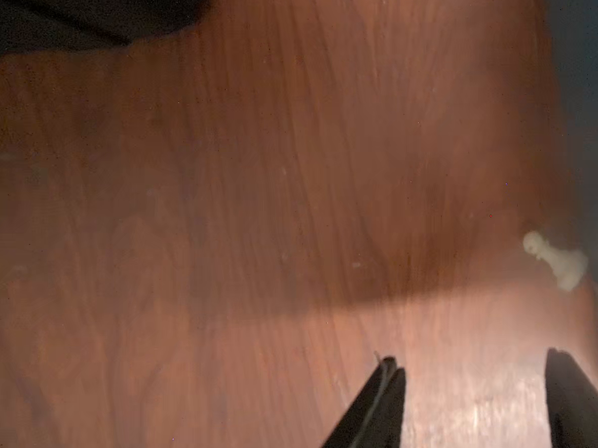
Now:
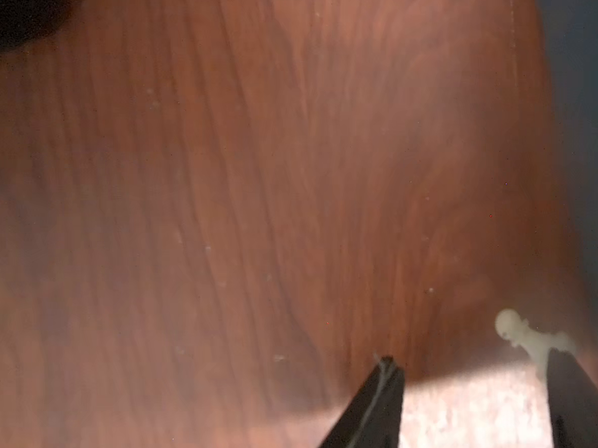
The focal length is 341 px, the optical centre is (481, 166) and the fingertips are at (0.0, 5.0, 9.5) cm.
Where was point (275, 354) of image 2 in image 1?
[354, 262]
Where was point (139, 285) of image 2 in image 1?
[255, 207]
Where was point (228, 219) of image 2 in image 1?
[319, 158]
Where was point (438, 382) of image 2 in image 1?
[478, 288]
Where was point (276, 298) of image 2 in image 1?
[355, 218]
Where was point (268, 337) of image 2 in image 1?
[348, 249]
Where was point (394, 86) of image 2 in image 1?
[442, 56]
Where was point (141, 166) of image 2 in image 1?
[258, 117]
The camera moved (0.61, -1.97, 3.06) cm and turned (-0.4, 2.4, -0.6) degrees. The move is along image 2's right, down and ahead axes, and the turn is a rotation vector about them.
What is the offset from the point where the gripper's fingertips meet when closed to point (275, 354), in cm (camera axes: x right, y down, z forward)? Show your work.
Match in image 1: (354, 262)
Lens distortion: small
Corrected for the turn = (354, 262) rotated by (0.4, -2.4, 0.6) degrees = (337, 260)
Disparity in y = 260 − 354 = -94 px
Pixels from centre = 260 − 166 = 94 px
Depth = (focal length × move down − pixels from centre × move ahead) ÷ disparity = (341 × (-1.97) − 94 × 3.06) ÷ (-94) = (-671.77 − 287.64) ÷ (-94) = -959.41 ÷ (-94) = 10.2 cm
Right of the camera ≈ -6.2 cm
Down from the camera ≈ 5.3 cm
Offset = (right, down, depth) − fingertips = (-6.2, 5.3, 10.2) − (0.0, 5.0, 9.5) = (-6.2, 0.3, 0.7) cm
Would closing now pinch that exact spot? no
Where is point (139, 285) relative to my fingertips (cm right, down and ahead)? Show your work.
Match in image 1: (255, 207)
Lens distortion: small
Corrected for the turn = (255, 207) rotated by (0.4, -2.4, 0.6) degrees = (234, 203)
Disparity in x = 234 − 139 = 95 px
Pixels from centre = 234 − 481 = -247 px
Depth = (focal length × move right − pixels from centre × move ahead) ÷ disparity = (341 × 0.61 − (-247) × 3.06) ÷ 95 = (208.01 − (-755.82)) ÷ 95 = 963.83 ÷ 95 = 10.1 cm
Right of the camera ≈ -10.2 cm
Down from the camera ≈ 3.3 cm
Offset = (right, down, depth) − fingertips = (-10.2, 3.3, 10.1) − (0.0, 5.0, 9.5) = (-10.2, -1.7, 0.6) cm
Would closing now pinch that exact spot? no
